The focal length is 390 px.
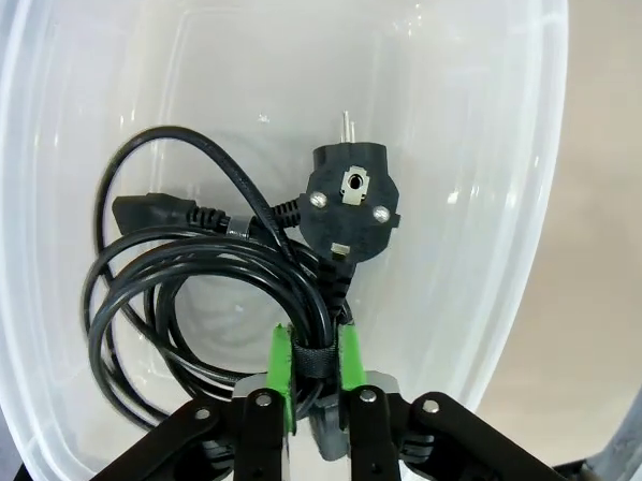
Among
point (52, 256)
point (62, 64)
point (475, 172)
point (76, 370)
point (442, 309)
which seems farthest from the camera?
point (442, 309)

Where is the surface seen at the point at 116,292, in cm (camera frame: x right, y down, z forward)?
(-7.9, 2.0, 13.6)

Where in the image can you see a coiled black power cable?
(206, 282)

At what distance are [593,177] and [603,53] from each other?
0.102 m

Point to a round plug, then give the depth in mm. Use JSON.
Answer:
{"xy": [351, 197], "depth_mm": 132}

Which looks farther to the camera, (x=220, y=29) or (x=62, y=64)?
(x=220, y=29)

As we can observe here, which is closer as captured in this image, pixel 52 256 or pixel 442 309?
pixel 52 256

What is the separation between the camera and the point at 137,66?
187mm

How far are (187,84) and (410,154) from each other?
0.139 m

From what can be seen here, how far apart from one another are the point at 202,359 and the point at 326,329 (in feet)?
0.459

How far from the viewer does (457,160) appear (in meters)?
0.235

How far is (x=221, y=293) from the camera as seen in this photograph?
23.1 cm

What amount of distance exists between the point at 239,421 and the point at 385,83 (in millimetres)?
192

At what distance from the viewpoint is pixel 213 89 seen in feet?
0.672

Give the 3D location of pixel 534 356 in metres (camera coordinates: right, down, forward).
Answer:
(0.181, 0.097, 0.286)

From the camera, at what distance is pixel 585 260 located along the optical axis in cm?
26.5

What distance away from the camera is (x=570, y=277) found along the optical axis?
0.268m

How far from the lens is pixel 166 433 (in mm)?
87

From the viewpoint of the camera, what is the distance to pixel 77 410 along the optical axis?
18.4 cm
